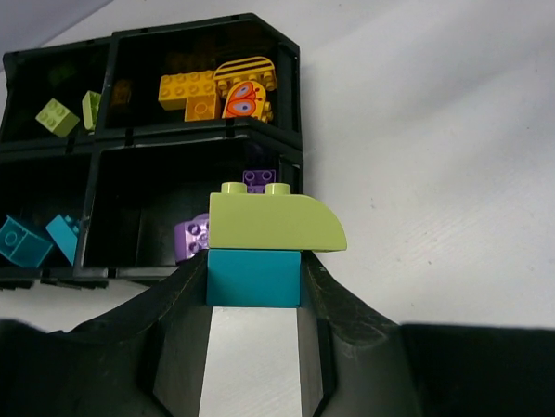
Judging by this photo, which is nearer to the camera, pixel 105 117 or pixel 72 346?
pixel 72 346

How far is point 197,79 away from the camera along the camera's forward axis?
38.3 cm

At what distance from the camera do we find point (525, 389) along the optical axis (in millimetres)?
30

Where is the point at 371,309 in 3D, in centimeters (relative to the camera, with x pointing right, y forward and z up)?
(2.3, 8.7, -2.4)

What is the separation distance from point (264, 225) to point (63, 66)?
14.98 inches

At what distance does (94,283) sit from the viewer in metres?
0.328

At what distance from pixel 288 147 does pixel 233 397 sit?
0.220 metres

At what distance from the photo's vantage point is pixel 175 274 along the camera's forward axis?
0.113 m

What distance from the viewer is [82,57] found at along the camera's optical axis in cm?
37.1

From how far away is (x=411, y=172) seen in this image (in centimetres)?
34.0

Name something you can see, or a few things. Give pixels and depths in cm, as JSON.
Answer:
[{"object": "black tray", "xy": [173, 149], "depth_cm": 30.6}]

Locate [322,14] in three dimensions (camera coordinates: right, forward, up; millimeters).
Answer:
(51, 418, 221)

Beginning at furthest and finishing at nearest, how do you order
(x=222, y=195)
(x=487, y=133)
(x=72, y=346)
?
(x=487, y=133)
(x=222, y=195)
(x=72, y=346)

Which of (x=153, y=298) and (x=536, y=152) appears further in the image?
(x=536, y=152)

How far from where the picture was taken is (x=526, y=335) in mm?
34

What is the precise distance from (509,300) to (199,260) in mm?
274

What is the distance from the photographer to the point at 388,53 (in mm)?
385

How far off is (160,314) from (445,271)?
0.282 meters
